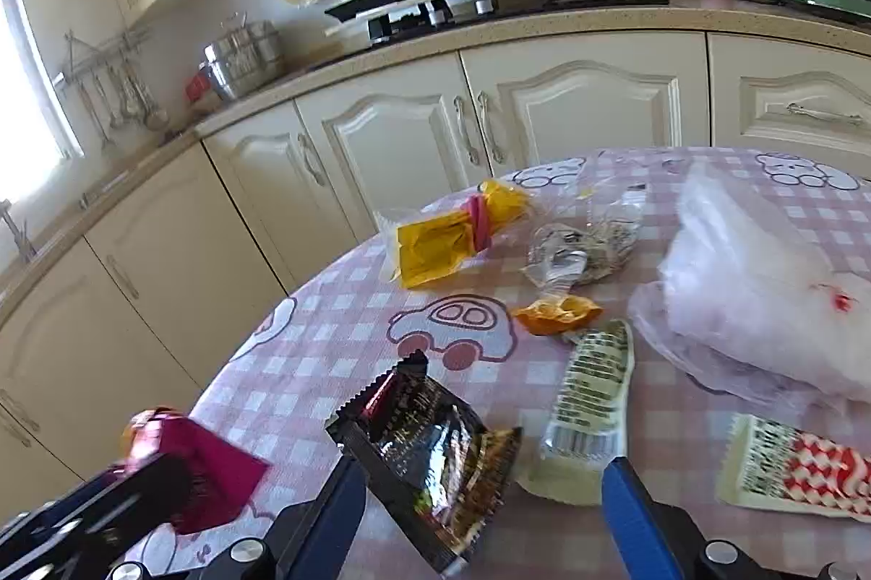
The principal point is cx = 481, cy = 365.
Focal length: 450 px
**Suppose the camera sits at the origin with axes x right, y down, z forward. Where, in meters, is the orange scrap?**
(0.032, -0.015, 0.186)

